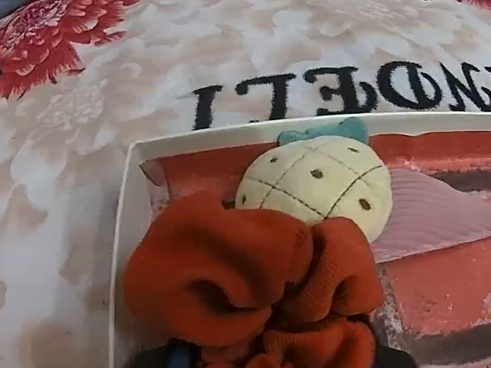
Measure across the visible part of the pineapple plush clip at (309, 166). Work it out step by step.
True size ≈ 5.1 cm
Edges: (262, 154), (391, 187)
Apparent size = √((391 - 262)² + (187 - 154)²) = 133 px
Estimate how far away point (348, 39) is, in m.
0.24
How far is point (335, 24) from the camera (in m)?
0.25
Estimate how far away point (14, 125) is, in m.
0.21
